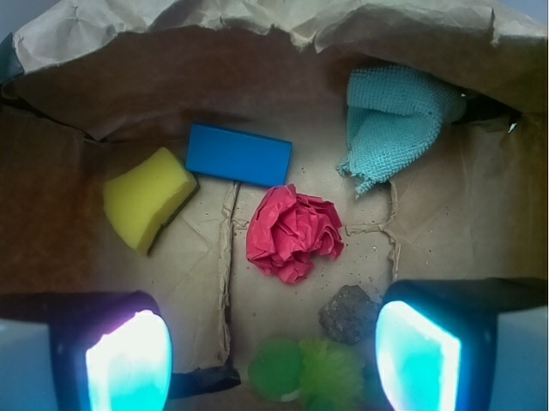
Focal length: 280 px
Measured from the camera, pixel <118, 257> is 187 millimeters away.
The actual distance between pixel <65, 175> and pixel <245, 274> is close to 124 millimeters.
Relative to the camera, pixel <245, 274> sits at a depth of 179 millimeters.
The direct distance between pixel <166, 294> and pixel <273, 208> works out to 98 millimeters.
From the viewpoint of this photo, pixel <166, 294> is 181 millimeters away.
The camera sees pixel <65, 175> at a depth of 163 millimeters.
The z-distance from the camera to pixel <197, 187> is 187 millimeters.
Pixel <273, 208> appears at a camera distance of 136 millimeters.
